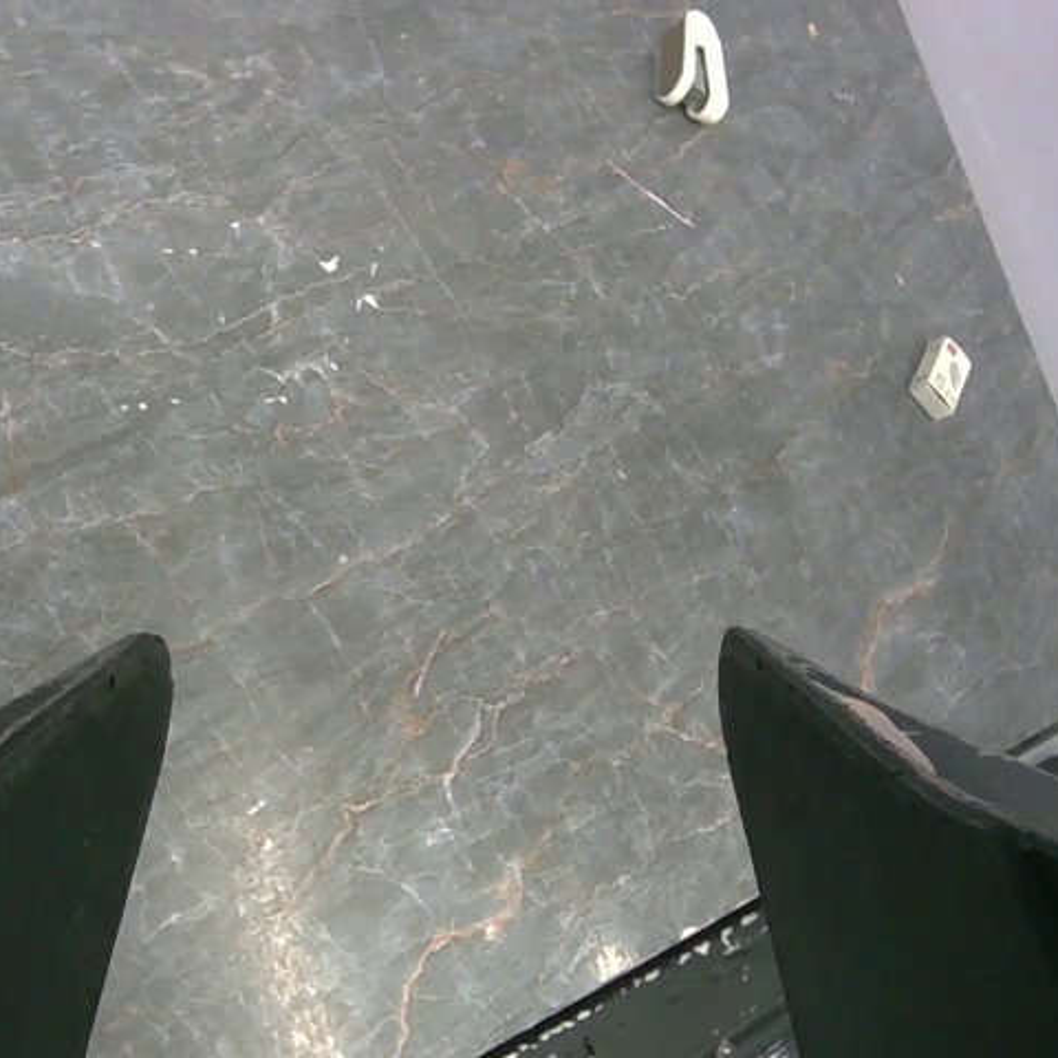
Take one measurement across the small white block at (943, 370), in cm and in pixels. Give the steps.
Physical span ≈ 5.3 cm
Opposite edges: (926, 412), (955, 345)
Span in pixels = √((955 - 926)² + (412 - 345)²) = 73 px
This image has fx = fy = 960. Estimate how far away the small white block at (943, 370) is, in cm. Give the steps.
Distance = focal length × physical span / span in pixels = 960 × 5.3 / 73 = 69.7 cm
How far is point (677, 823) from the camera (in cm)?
46.2
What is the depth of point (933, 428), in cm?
65.5
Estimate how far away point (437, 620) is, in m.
0.426
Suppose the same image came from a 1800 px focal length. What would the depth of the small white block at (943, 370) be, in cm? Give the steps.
Distance = focal length × physical span / span in pixels = 1800 × 5.3 / 73 = 130.7 cm
